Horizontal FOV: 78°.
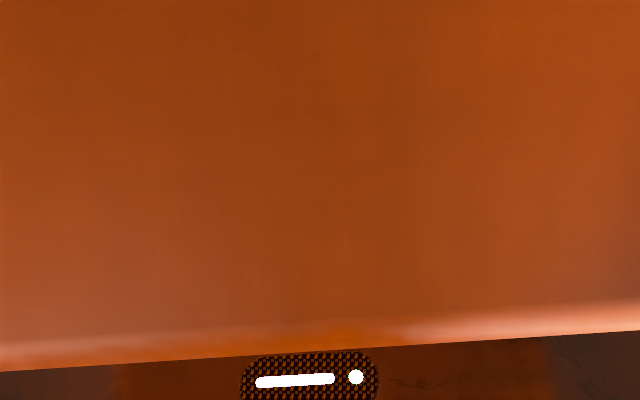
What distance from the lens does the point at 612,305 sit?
2.5cm

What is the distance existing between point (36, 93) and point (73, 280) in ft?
0.040

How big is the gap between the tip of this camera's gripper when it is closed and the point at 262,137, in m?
0.139

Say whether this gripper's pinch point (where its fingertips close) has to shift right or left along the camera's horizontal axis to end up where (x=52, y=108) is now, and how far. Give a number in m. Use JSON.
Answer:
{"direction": "left", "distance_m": 0.017}

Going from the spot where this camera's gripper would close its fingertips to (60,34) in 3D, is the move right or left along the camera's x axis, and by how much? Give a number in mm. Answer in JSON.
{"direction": "left", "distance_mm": 16}

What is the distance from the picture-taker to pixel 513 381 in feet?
0.168

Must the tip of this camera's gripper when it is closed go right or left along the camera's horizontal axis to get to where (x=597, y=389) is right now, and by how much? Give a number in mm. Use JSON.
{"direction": "right", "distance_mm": 35}

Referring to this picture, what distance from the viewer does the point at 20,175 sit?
1.00 inches

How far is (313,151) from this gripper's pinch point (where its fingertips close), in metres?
0.139

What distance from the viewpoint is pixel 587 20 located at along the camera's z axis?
0.89 inches

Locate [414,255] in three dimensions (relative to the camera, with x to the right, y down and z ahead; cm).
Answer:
(0.6, 0.4, 2.5)

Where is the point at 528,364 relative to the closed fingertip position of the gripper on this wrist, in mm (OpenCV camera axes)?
(28, 53, -108)

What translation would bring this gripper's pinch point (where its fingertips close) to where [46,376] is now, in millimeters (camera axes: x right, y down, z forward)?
(-41, 58, -102)

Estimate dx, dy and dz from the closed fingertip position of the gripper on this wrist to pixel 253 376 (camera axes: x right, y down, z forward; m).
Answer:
(-0.009, 0.056, -0.106)

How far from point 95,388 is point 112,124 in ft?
0.160

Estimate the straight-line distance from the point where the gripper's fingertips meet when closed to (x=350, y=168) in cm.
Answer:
13.9
